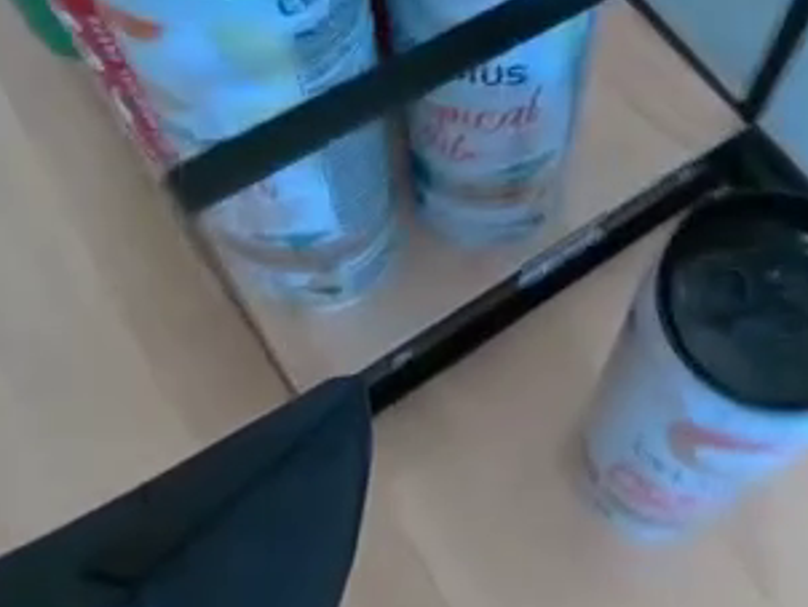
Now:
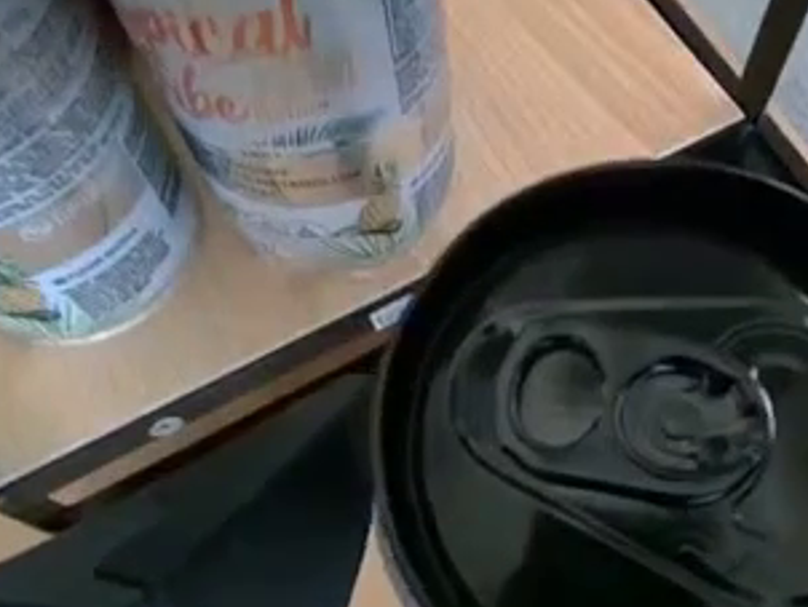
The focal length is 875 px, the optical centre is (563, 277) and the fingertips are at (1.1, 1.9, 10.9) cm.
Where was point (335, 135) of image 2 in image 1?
[528, 166]
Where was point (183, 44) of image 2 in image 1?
[468, 123]
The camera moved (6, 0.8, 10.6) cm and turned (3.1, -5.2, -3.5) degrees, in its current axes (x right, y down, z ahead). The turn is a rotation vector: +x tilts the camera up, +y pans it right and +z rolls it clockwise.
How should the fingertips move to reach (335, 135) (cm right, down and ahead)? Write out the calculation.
In image 1: (528, 166)
Lens distortion: small
Without the rotation = (528, 166) rotated by (-3.1, 5.2, 3.5) degrees = (613, 214)
Shift in x = 613 - 335 = 278 px
Pixels from centre = 613 - 563 = 50 px
Depth = (focal length * move right - pixels from centre * move ahead) / shift = (875 * 6 - 50 * 10.6) / 278 = (5250 - 530) / 278 = 4720 / 278 = 17.0 cm
Right of the camera = (x - centre x) * depth / focal length = (335 - 563) * 17.0 / 875 = -4.4 cm
Down from the camera = (y - centre y) * depth / focal length = (135 - 277) * 17.0 / 875 = -2.8 cm
From the fingertips = (right, down, depth) - fingertips = (-4.4, -2.8, 17.0) - (1.1, 1.9, 10.9) = (-5.5, -4.7, 6.1) cm
If I closed now, would that point be between the fingertips? no
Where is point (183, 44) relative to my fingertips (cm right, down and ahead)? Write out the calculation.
In image 1: (468, 123)
Lens distortion: small
Without the rotation = (468, 123) rotated by (-3.1, 5.2, 3.5) degrees = (556, 169)
Shift in x = 556 - 183 = 373 px
Pixels from centre = 556 - 563 = -7 px
Depth = (focal length * move right - pixels from centre * move ahead) / shift = (875 * 6 - (-7) * 10.6) / 373 = (5250 - (-74.2)) / 373 = 5324.2 / 373 = 14.3 cm
Right of the camera = (x - centre x) * depth / focal length = (183 - 563) * 14.3 / 875 = -6.2 cm
Down from the camera = (y - centre y) * depth / focal length = (44 - 277) * 14.3 / 875 = -3.8 cm
From the fingertips = (right, down, depth) - fingertips = (-6.2, -3.8, 14.3) - (1.1, 1.9, 10.9) = (-7.3, -5.7, 3.4) cm
If I closed now, would that point be between the fingertips? no
